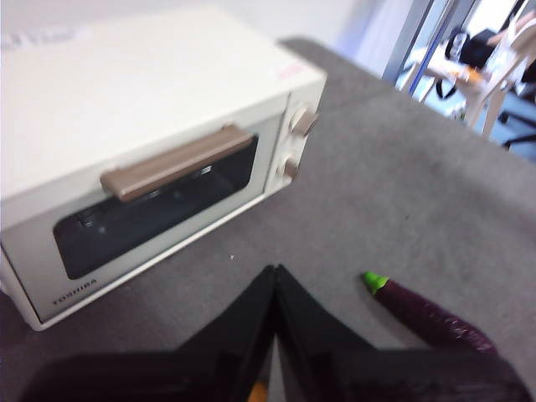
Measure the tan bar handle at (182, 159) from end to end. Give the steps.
Real size ~ 13.5 cm
Edges: (107, 190), (250, 133)
Apparent size = sqrt((250 - 107)**2 + (190 - 133)**2) = 154 px
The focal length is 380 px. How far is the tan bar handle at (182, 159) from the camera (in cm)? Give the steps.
Depth = focal length * real size / apparent size = 380 * 13.5 / 154 = 33.3 cm
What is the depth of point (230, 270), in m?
0.470
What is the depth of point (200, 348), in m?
0.079
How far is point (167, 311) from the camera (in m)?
0.423
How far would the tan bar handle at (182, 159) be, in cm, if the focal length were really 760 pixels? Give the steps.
Depth = focal length * real size / apparent size = 760 * 13.5 / 154 = 66.6 cm
